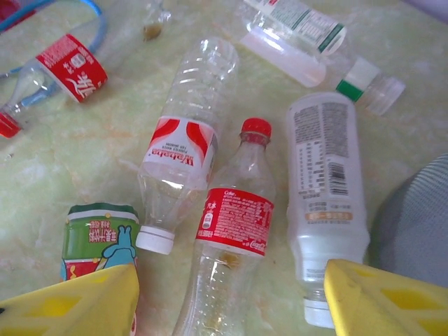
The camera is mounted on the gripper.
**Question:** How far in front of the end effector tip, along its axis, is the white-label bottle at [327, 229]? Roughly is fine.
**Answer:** about 11 cm

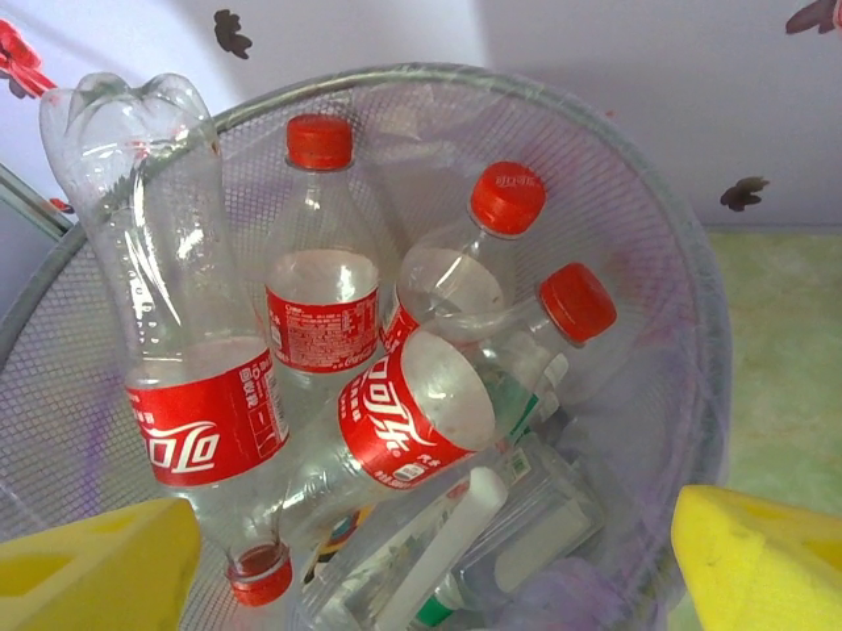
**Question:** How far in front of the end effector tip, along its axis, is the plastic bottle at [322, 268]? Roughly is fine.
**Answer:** about 17 cm

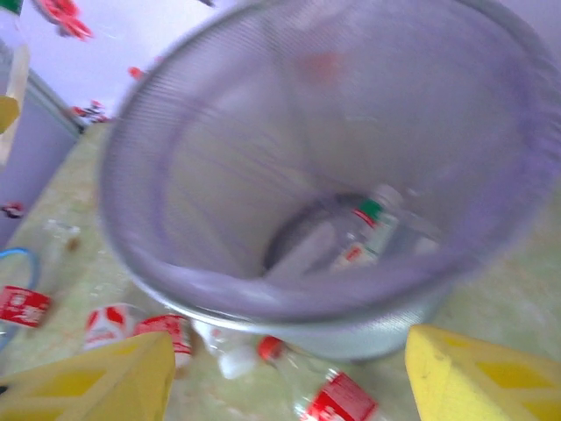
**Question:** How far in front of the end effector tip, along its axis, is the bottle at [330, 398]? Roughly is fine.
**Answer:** about 14 cm

